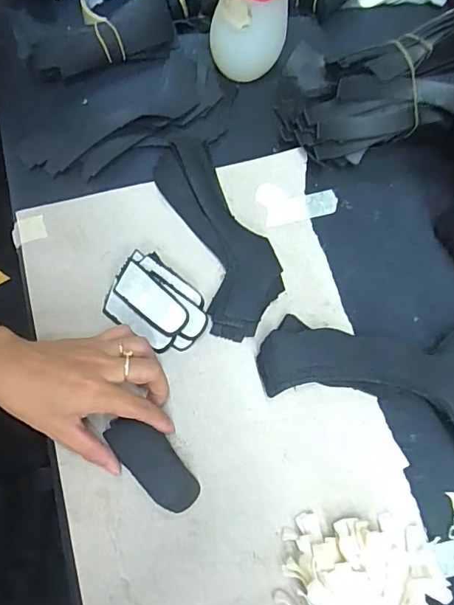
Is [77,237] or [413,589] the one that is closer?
[413,589]

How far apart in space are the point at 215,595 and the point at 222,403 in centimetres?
14.3

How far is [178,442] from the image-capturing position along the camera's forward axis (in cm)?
36.5

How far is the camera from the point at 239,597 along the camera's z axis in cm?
33.8

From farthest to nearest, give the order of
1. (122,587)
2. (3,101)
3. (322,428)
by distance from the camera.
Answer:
(3,101)
(322,428)
(122,587)

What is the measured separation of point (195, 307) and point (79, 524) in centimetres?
19.5

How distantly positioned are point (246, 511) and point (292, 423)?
79 millimetres

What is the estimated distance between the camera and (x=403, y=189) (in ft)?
1.495

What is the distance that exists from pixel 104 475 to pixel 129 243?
0.660ft

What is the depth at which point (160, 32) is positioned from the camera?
0.453m

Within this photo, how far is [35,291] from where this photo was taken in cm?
38.0

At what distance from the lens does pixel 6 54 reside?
448 millimetres

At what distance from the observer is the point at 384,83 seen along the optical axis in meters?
0.415

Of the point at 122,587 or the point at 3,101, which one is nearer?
the point at 122,587

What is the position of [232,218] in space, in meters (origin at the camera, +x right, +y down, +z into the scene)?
(0.002, -0.077, 0.419)

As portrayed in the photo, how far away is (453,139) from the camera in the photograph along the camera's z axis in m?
0.441

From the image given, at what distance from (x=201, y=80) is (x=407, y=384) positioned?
1.136 feet

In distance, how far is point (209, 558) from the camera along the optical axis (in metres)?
0.343

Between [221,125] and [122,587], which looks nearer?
[122,587]

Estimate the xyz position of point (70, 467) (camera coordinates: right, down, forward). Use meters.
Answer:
(-0.125, 0.132, 0.343)

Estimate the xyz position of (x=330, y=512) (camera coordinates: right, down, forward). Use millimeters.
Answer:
(79, 166, 363)

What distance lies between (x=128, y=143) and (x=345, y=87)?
0.667ft

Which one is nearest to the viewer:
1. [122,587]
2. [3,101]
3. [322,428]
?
[122,587]
